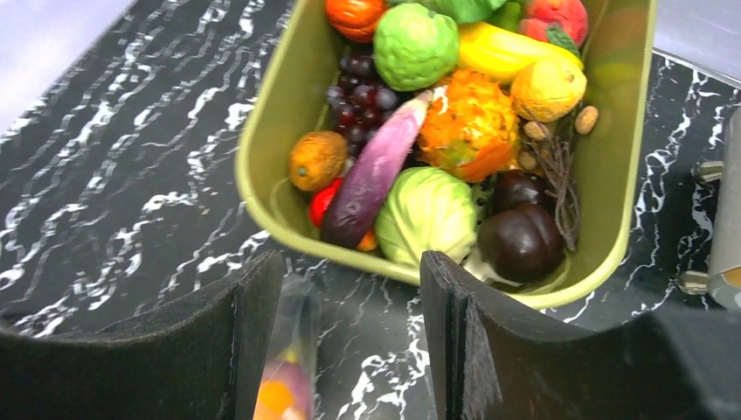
How far forward of the tool tip is the green round fruit, along the tool axis in cm?
Answer:
Around 21.4 centimetres
What distance is the banana from the robot's fingertips in cm?
Answer:
Around 30.4 centimetres
Right or left: which way to slide the gripper toward the green round fruit?
Answer:
Right
